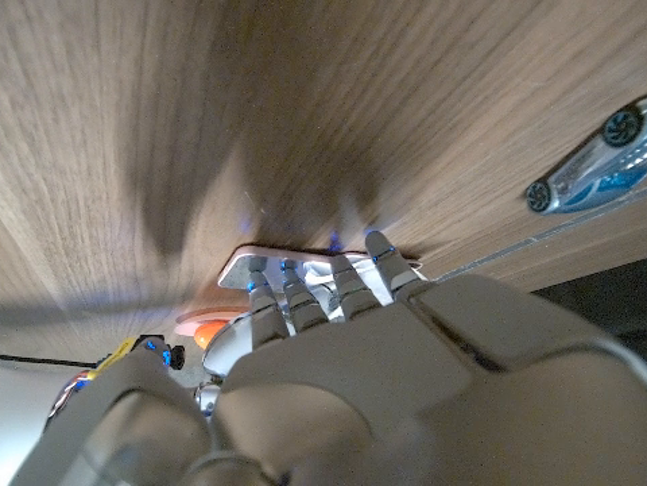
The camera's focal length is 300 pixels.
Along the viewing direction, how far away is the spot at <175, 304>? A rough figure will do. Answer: Around 26 centimetres.
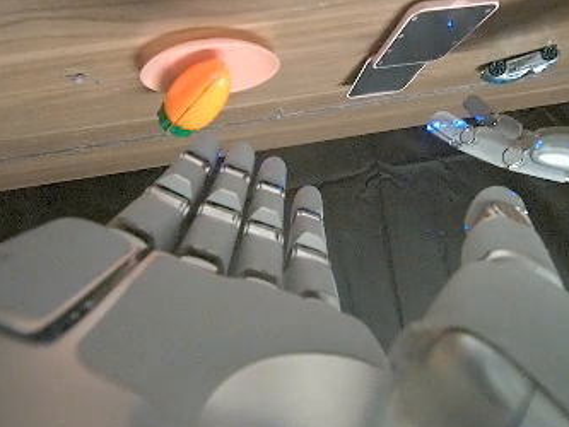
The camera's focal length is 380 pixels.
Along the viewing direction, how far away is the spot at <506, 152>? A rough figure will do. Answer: Around 25 centimetres.
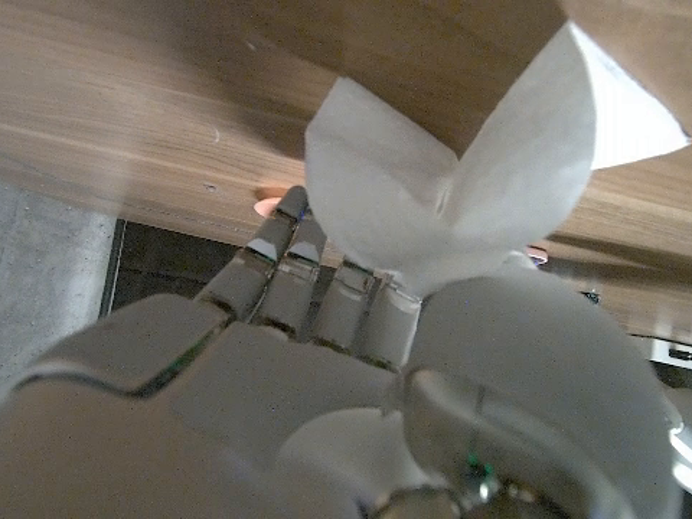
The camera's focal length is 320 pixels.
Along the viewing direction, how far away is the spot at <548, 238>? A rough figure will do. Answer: Around 23 centimetres.
